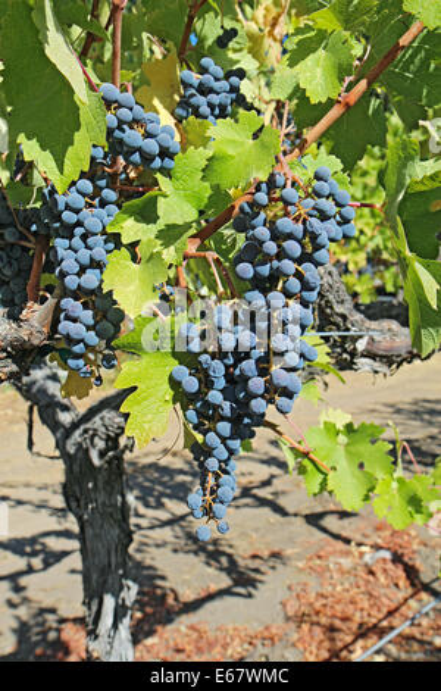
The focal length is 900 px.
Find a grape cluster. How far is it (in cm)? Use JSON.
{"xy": [260, 328], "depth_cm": 51.1}
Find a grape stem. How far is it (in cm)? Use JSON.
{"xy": [315, 128], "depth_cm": 53.4}
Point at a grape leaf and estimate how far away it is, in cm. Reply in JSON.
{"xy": [147, 396], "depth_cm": 54.3}
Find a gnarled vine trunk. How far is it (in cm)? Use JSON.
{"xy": [93, 507], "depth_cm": 113.7}
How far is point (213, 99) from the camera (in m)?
0.603
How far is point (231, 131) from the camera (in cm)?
50.6
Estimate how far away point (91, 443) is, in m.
1.096
